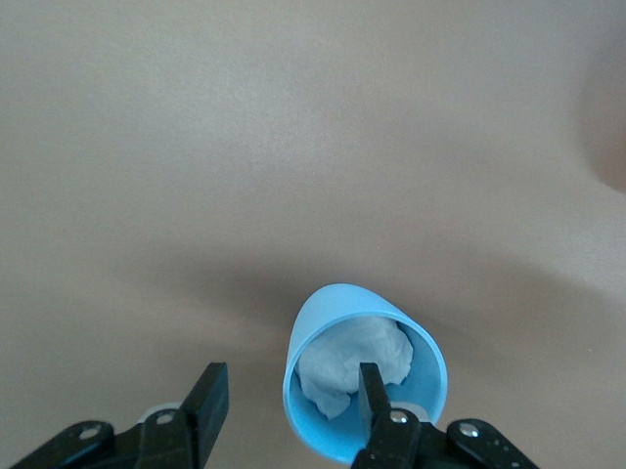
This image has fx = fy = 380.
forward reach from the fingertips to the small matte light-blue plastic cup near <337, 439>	3.6 cm
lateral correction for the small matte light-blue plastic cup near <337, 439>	right
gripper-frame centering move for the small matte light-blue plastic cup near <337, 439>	right: 2.2 cm, then down: 5.0 cm
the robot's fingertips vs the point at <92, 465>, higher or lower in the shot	higher
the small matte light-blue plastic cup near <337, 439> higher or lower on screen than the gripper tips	lower
